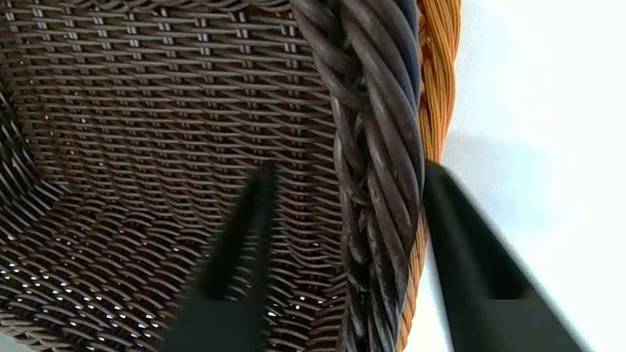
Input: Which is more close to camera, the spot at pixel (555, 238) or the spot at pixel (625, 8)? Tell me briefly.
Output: Going with the spot at pixel (625, 8).
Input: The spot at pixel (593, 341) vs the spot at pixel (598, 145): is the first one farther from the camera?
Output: yes
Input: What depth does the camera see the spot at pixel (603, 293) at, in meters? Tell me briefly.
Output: 0.261 m, roughly.
